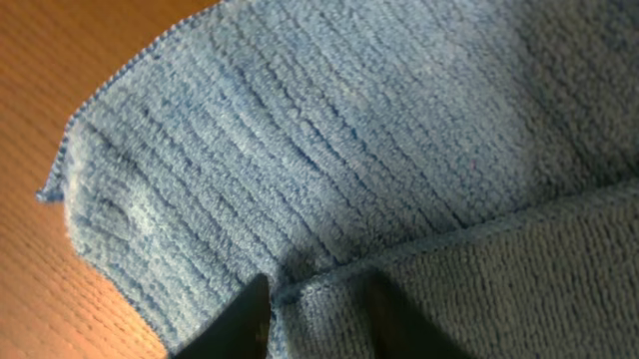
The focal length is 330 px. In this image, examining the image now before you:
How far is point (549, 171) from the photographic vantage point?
0.093m

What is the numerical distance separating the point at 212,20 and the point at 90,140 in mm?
55

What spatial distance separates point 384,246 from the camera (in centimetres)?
10.1

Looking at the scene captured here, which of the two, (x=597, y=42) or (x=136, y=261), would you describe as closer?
(x=597, y=42)

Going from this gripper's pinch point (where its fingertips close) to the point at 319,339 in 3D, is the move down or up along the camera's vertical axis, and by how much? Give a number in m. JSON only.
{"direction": "down", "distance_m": 0.018}

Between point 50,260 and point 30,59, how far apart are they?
2.68 inches

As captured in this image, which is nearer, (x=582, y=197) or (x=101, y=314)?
(x=582, y=197)

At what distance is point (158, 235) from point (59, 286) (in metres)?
0.043

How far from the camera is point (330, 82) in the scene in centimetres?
9.7

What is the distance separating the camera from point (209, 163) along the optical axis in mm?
104

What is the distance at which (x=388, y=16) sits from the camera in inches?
3.65

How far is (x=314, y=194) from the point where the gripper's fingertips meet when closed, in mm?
30

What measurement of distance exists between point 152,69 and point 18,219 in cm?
7.2

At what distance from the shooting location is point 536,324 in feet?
0.326

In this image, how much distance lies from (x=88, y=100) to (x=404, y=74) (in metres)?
0.100

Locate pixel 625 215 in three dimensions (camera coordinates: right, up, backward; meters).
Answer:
(0.088, -0.011, -0.091)

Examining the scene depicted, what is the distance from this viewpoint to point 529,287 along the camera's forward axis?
0.324 ft

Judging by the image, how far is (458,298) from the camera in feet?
0.330

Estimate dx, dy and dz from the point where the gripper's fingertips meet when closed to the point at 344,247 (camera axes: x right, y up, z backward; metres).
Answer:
(0.009, 0.013, -0.007)

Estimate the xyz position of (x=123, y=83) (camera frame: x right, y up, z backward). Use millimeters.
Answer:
(-61, 30, -102)

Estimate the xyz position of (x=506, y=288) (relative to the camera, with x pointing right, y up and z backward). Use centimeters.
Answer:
(5.9, -3.4, -10.0)

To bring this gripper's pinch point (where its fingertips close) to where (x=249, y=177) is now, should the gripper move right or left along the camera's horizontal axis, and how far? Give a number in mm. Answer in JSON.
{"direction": "left", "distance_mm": 21}

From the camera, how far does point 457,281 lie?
0.327 ft

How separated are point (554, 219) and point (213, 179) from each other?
0.104 m
